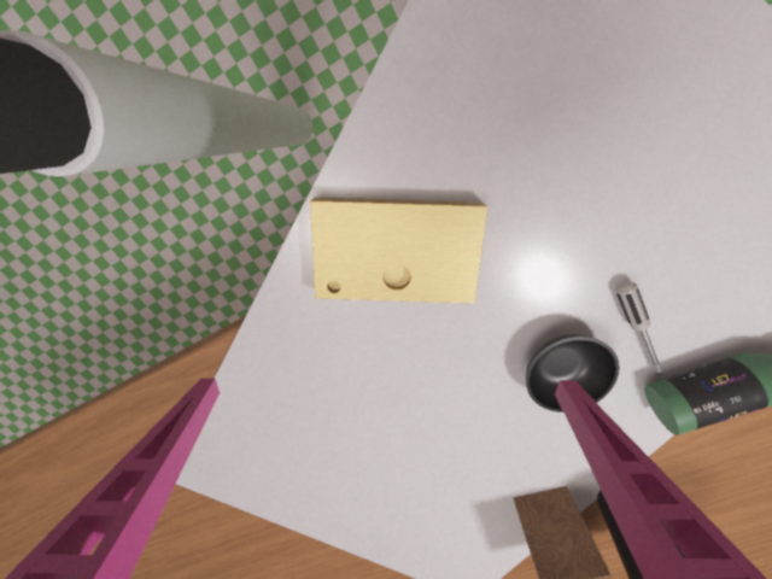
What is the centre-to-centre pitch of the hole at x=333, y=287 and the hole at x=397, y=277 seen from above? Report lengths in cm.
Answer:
5.2
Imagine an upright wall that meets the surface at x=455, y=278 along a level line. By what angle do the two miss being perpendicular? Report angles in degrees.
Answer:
0
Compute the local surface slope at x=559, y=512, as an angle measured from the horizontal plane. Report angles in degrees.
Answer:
90
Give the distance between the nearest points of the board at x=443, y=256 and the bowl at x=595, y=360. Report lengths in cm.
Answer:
7.2
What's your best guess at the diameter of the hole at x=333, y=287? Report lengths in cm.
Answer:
1.2
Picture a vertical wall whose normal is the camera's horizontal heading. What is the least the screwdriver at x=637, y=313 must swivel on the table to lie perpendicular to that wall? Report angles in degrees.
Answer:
33
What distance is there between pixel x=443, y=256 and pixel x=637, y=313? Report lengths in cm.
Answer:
17.3
